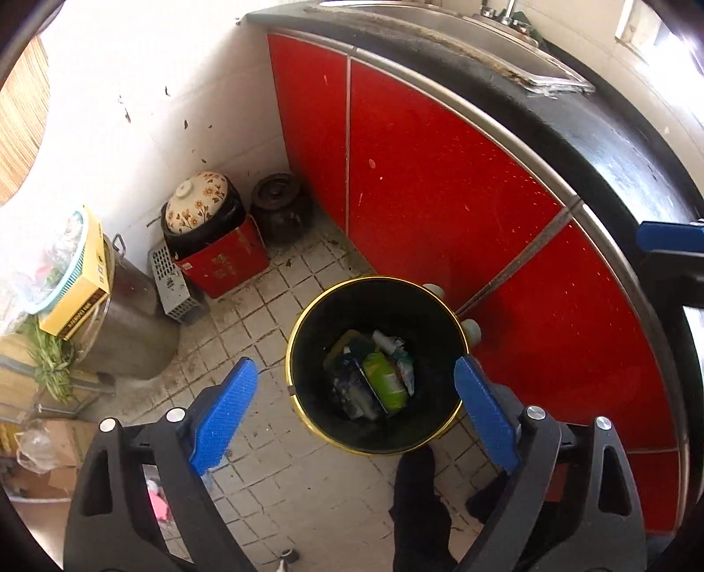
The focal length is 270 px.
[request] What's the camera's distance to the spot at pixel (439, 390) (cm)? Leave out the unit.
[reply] 41.5
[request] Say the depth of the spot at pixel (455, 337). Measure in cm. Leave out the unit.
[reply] 35.3
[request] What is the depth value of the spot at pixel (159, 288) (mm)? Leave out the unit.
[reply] 762
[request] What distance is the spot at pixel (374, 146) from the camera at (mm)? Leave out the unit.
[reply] 436
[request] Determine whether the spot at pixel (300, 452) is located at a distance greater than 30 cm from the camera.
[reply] Yes.
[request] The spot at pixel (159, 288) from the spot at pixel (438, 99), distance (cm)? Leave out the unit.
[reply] 94.1
